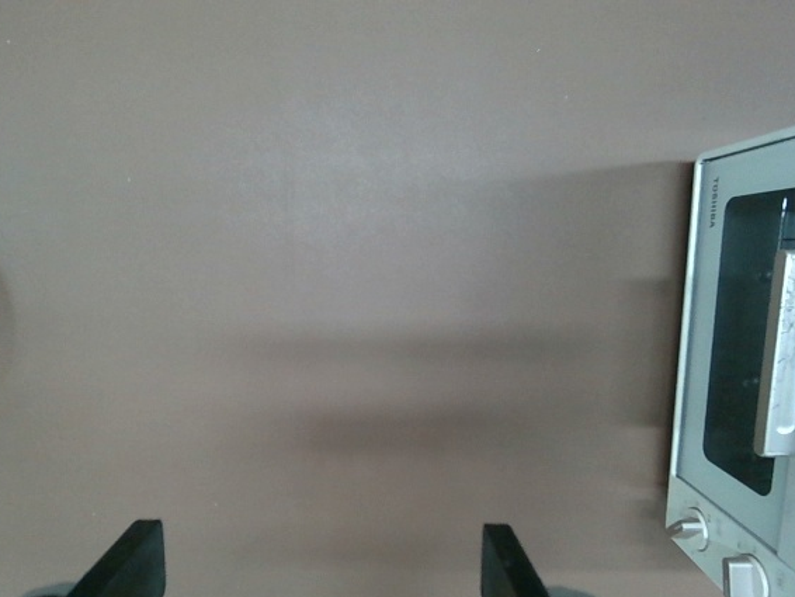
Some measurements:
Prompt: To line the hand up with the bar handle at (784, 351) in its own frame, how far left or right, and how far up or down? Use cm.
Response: 27.3 to the right and 2.1 up

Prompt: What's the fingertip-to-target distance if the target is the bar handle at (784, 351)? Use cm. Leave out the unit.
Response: 33.4

